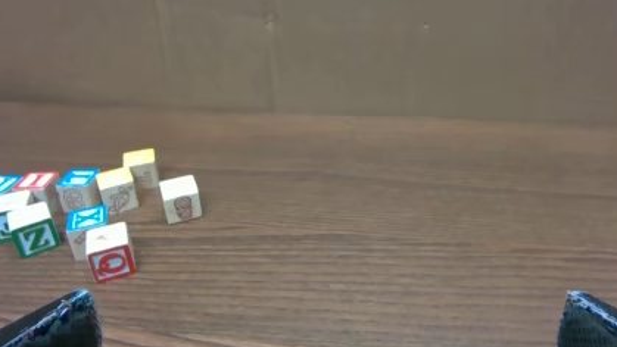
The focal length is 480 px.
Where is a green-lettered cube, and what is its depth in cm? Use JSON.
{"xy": [33, 231], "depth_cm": 38.6}
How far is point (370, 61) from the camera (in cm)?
60.0
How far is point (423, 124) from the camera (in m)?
0.606
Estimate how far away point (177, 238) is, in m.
0.410
